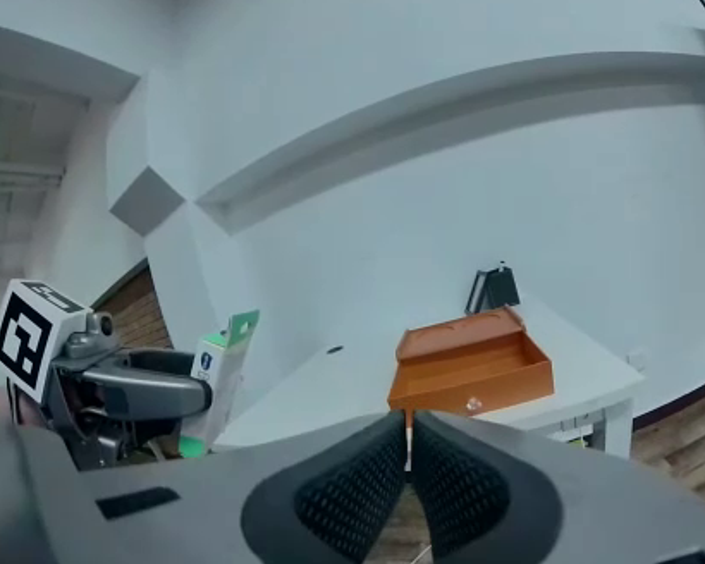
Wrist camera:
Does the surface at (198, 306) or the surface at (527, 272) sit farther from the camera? the surface at (198, 306)
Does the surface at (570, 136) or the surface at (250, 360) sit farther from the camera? the surface at (250, 360)
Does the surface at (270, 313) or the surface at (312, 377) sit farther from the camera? the surface at (270, 313)
